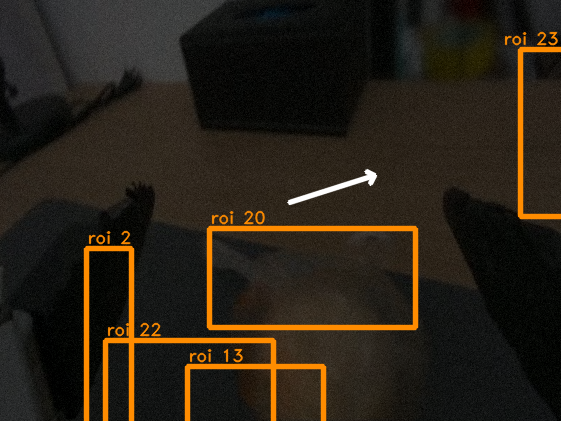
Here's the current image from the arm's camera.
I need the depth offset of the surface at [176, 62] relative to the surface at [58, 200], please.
190 mm

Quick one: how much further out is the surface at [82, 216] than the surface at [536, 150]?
71 mm

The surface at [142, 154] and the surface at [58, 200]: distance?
108 mm

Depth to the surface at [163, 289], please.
279 mm

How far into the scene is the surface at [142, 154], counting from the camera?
449 mm

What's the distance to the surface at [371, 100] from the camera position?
420 mm

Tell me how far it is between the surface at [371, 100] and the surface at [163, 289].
291 mm

